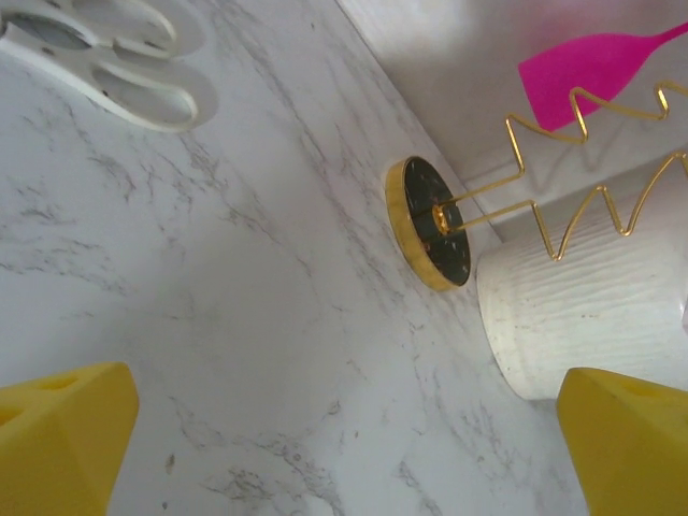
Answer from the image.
Prompt: quick q: the surface at [368, 257] under 0.6 m from the cam? Answer yes or no.
Response: yes

Prompt: is the camera less than 0.18 m away from the surface at [478, 482]
Answer yes or no.
Response: no

Prompt: Is it the surface at [391, 461] or the surface at [253, 477] that's closer to the camera?
Response: the surface at [253, 477]

